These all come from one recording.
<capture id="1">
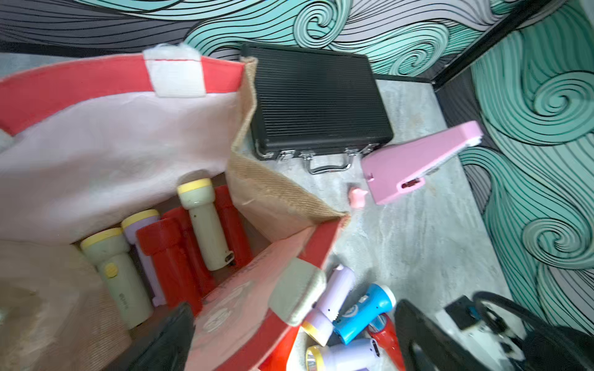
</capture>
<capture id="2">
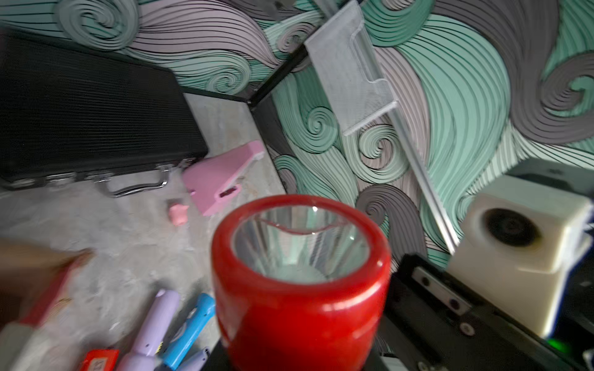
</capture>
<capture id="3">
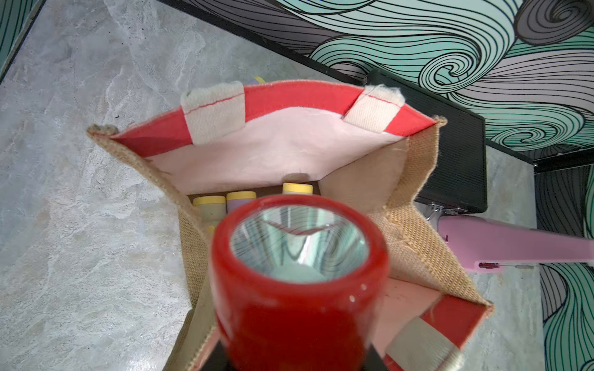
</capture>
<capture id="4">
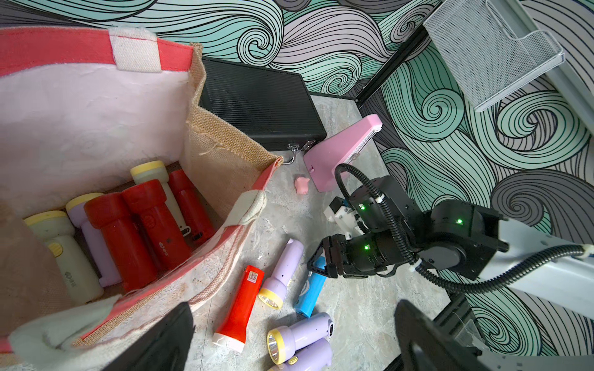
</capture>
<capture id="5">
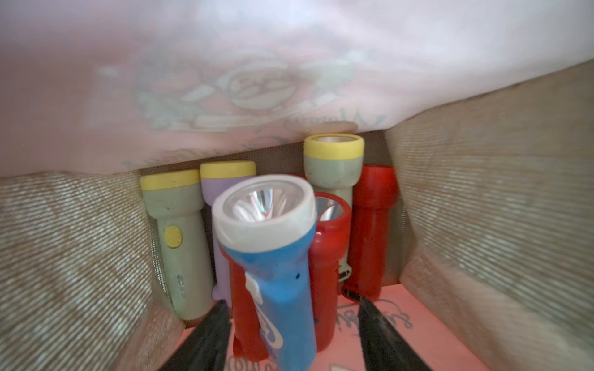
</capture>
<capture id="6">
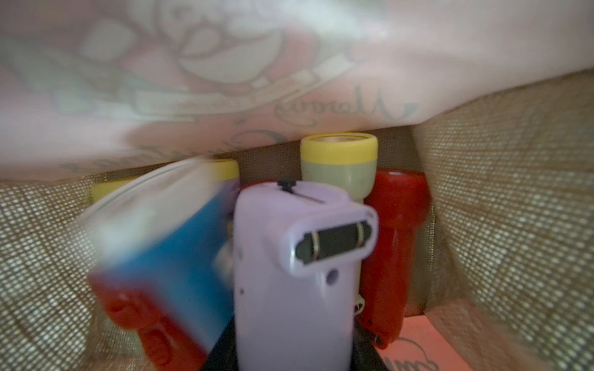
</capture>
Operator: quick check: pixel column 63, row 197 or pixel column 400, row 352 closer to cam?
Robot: pixel column 63, row 197
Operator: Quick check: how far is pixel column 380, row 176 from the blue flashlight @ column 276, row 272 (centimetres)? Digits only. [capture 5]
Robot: 11.2
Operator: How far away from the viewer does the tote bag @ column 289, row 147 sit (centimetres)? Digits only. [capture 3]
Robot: 23.8
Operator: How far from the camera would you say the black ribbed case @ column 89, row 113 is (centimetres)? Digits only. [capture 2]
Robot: 33.5
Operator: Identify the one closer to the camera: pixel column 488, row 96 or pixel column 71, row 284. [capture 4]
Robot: pixel column 71, row 284
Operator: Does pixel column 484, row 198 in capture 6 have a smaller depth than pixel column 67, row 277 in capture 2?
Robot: yes
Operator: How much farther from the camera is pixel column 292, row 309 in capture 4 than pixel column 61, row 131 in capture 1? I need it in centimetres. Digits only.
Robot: 24.6
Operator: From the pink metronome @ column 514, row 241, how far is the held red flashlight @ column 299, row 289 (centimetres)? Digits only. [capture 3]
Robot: 47.0
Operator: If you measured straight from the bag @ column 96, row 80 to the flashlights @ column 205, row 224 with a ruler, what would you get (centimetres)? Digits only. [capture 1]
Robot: 19.0
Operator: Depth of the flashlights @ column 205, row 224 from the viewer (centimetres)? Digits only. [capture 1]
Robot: 29.2
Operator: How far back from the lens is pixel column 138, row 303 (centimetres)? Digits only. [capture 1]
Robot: 26.5
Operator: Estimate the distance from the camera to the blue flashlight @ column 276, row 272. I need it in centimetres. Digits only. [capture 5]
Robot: 9.8
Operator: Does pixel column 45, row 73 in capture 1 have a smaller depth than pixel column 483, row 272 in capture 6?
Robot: no
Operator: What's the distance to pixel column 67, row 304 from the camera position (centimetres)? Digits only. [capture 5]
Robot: 9.1
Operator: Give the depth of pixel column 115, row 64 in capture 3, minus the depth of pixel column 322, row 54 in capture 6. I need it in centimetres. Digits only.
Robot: 27.6
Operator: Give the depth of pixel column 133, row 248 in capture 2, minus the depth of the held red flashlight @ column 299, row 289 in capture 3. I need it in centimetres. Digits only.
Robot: 30.7
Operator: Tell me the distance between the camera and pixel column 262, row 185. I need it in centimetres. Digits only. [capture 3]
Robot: 33.1
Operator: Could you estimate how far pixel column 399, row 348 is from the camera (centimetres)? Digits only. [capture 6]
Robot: 15.3
